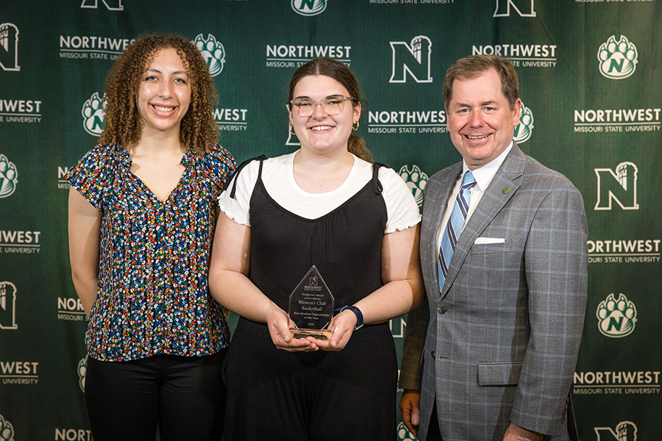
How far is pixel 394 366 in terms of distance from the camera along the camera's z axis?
5.64 ft

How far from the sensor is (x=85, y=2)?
2.93 metres

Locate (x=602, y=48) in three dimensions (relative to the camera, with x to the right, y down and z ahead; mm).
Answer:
(1454, -923, 2926)

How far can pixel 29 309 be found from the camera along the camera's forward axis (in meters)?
3.00

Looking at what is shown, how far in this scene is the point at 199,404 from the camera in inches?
69.8

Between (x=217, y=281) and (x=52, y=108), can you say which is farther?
(x=52, y=108)

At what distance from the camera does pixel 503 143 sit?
1.69 m

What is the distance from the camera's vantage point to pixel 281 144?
9.82ft

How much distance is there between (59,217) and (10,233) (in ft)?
0.92

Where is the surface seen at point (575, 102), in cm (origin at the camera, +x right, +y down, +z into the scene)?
(132, -63, 294)

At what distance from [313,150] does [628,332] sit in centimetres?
225

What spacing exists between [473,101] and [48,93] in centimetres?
237

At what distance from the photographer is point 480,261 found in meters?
1.58

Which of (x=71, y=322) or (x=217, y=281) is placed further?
(x=71, y=322)

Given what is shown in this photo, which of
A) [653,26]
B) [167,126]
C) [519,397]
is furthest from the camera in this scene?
[653,26]

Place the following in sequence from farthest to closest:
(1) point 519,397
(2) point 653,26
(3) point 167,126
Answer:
1. (2) point 653,26
2. (3) point 167,126
3. (1) point 519,397

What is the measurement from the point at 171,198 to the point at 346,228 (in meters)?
0.57

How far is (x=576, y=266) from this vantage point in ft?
4.91

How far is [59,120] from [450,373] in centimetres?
248

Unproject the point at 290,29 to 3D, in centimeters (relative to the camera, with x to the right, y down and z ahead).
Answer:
(-22, -103, 296)

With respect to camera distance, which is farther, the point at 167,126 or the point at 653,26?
the point at 653,26

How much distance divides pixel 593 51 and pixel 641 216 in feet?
3.04

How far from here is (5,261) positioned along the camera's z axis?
2984mm
